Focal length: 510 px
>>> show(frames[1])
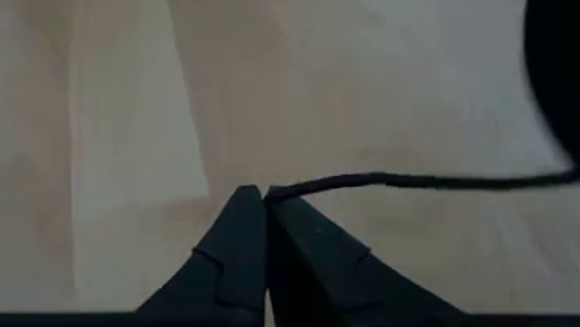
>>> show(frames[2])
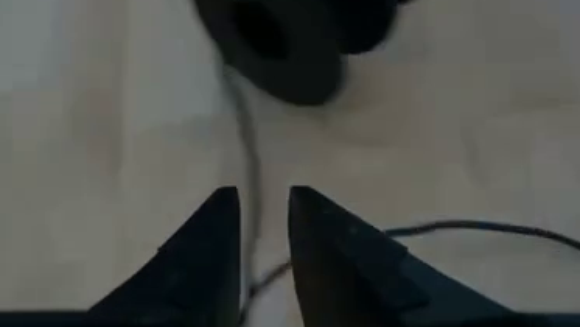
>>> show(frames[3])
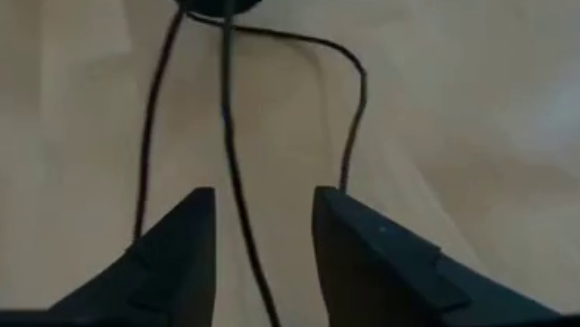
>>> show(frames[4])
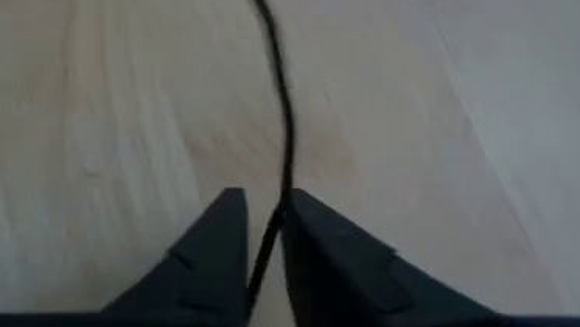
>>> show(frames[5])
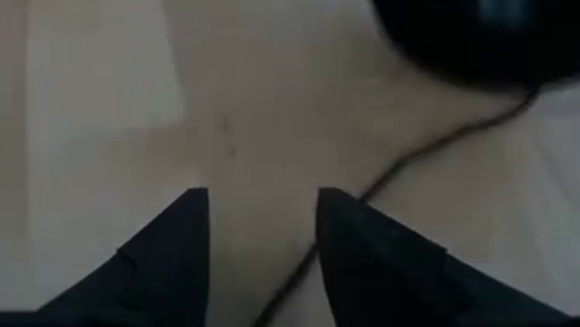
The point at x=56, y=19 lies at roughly 15.1 cm from the camera.
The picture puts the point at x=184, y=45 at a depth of 15.0 cm.
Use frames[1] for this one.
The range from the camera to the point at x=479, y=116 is 18.4 cm.
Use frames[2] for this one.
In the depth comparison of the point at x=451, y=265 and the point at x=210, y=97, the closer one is the point at x=451, y=265.
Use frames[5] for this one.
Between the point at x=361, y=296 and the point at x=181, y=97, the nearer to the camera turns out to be the point at x=361, y=296.
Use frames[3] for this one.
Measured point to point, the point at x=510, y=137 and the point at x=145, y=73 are 14.3 cm apart.
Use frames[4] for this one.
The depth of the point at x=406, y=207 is 14.5 cm.
